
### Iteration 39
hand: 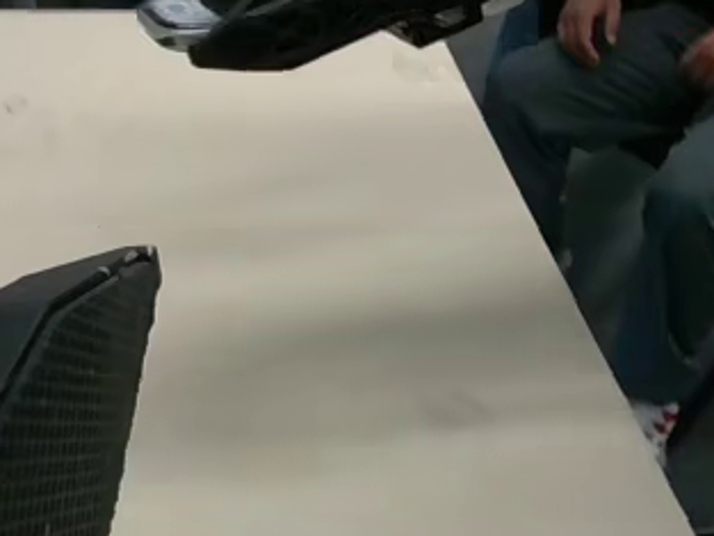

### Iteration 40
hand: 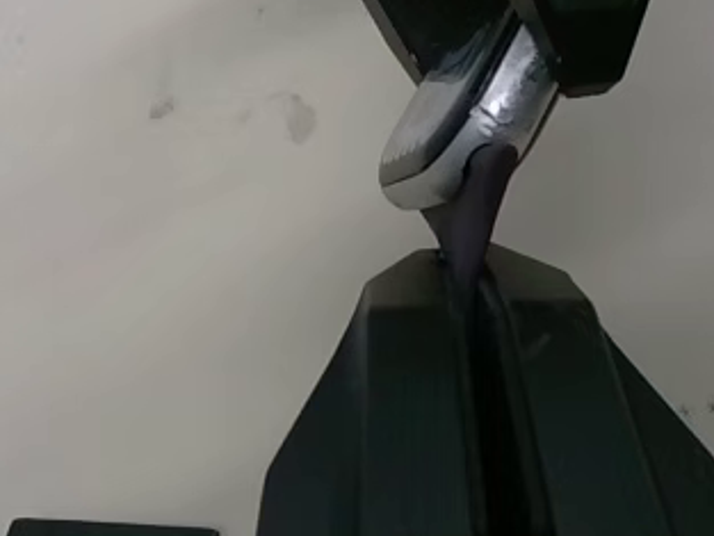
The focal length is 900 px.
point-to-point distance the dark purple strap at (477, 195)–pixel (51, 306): 18 centimetres
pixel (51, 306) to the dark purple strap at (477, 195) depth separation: 15 centimetres
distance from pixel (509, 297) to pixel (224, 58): 20 centimetres
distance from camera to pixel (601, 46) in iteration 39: 110 centimetres
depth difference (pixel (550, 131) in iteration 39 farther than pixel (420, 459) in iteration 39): 81 centimetres
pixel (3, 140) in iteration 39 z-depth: 50 centimetres
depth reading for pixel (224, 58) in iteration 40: 26 centimetres
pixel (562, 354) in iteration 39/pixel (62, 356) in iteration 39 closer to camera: Pixel (62, 356) in iteration 39
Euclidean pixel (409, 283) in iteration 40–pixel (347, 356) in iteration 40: 1 centimetre
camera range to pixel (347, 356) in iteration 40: 8 centimetres
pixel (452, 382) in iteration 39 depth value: 37 centimetres
